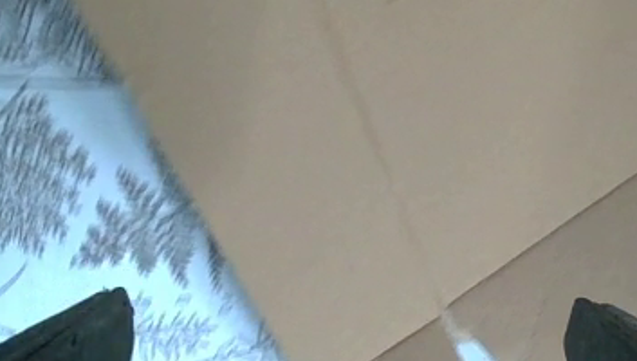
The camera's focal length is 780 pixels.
Question: Check which of the point at [255, 166] and the point at [479, 217] is farther from the camera.
a. the point at [255, 166] b. the point at [479, 217]
Answer: b.

Question: Depth reading at the point at [401, 62]?
a. 38.1 centimeters b. 24.3 centimeters
Answer: b.

Question: Of the two, the point at [428, 150] and the point at [184, 15], which is closest to the camera?
a. the point at [184, 15] b. the point at [428, 150]
Answer: a.

Question: Tell me the distance from the viewpoint to the point at [634, 352].
a. 2.8 centimeters b. 11.2 centimeters c. 5.6 centimeters d. 22.4 centimeters
Answer: b.

Question: What's the camera depth reading for the point at [2, 18]?
a. 22.1 centimeters b. 43.5 centimeters
Answer: a.

Question: The point at [401, 62] and the point at [428, 150]: distance?
a. 2.0 centimeters b. 3.3 centimeters
Answer: b.

